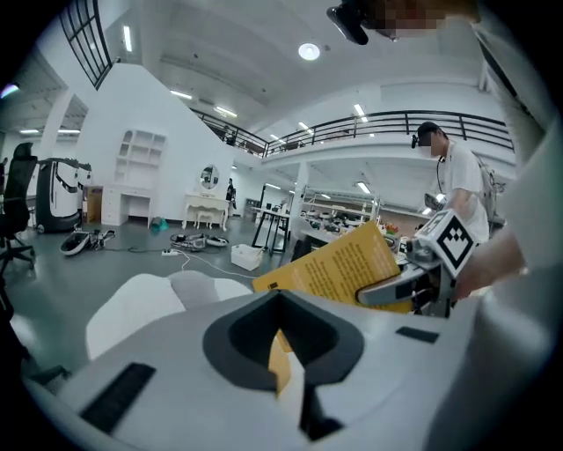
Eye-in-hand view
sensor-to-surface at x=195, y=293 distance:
0.50 m
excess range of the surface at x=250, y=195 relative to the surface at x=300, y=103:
2.58 m
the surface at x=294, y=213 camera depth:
3.73 m
